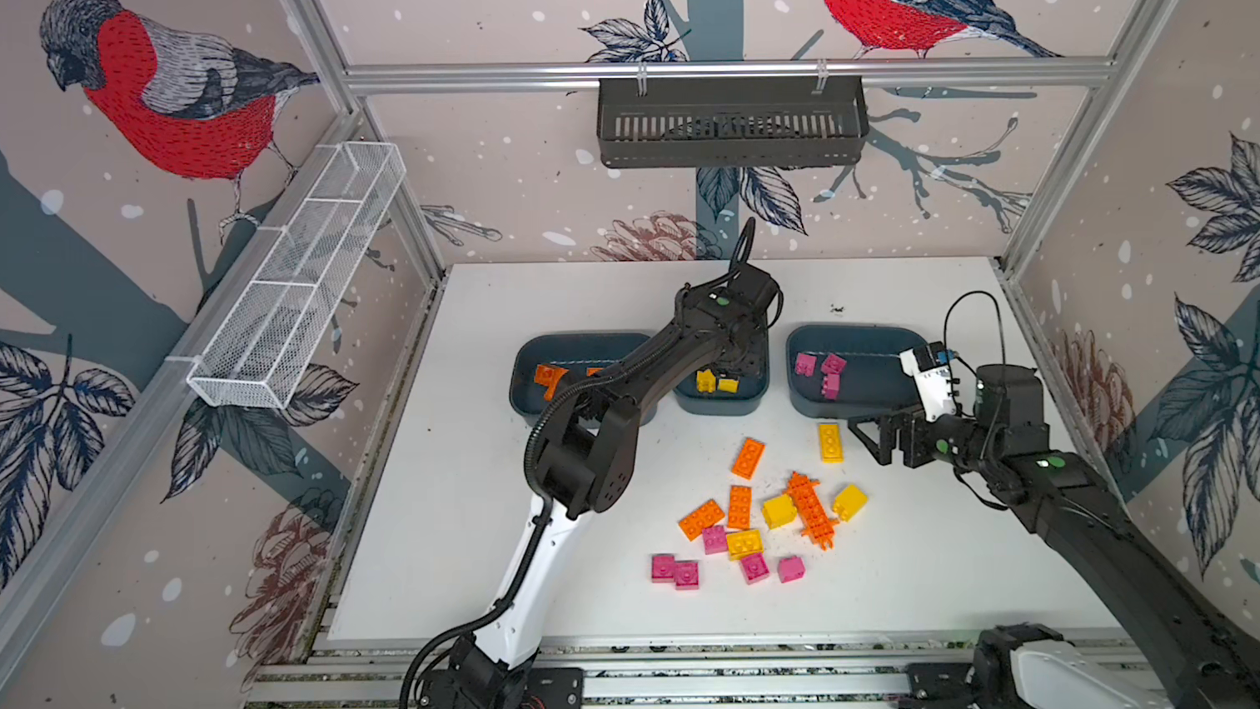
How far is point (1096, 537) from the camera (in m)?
0.52
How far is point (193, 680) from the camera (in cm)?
68.5
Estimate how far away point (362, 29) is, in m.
0.93
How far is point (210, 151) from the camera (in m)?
0.74
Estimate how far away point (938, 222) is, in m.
1.23
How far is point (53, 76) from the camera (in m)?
0.56
